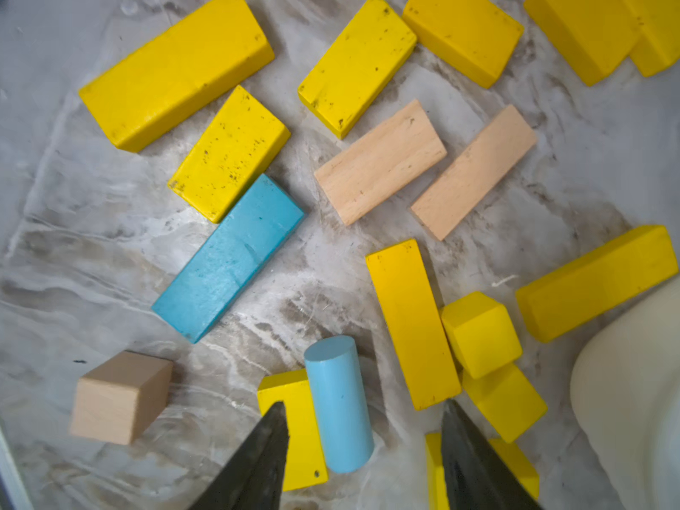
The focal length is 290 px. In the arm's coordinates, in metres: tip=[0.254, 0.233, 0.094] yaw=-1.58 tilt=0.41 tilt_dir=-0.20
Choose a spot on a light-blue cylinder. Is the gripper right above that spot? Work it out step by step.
Light-blue cylinder: at (338, 401)
Spot straight below the gripper: (357, 343)
Error right in the image ~ -0.010 m
Error up in the image ~ -0.024 m
Image right, in the arm's axes = (cos(yaw), sin(yaw)) = (cos(-1.58), sin(-1.58)) = (-0.009, -1.000)
Image up, in the arm's axes = (-sin(yaw), cos(yaw)) = (1.000, -0.009)
Move = error right * image right + error up * image up = -0.010 * (-0.009, -1.000) + (-0.024) * (1.000, -0.009) = (-0.024, 0.010) m
New position = tip + move = (0.254, 0.233) + (-0.024, 0.010) = (0.230, 0.243) m
Length of the move = sqrt((-0.024)**2 + 0.010**2) = 0.026 m
Lined up (within 0.02 m)? 0.026 >= 0.02, so no
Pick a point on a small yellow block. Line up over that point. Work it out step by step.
Small yellow block: at (301, 441)
Spot straight below the gripper: (357, 343)
Error right in the image ~ -0.031 m
Error up in the image ~ -0.053 m
Image right, in the arm's axes = (cos(yaw), sin(yaw)) = (cos(-1.58), sin(-1.58)) = (-0.009, -1.000)
Image up, in the arm's axes = (-sin(yaw), cos(yaw)) = (1.000, -0.009)
Move = error right * image right + error up * image up = -0.031 * (-0.009, -1.000) + (-0.053) * (1.000, -0.009) = (-0.053, 0.031) m
New position = tip + move = (0.254, 0.233) + (-0.053, 0.031) = (0.201, 0.264) m
Length of the move = sqrt((-0.053)**2 + 0.031**2) = 0.061 m
Lined up before the move (within 0.02 m)? 0.061 >= 0.02, so no
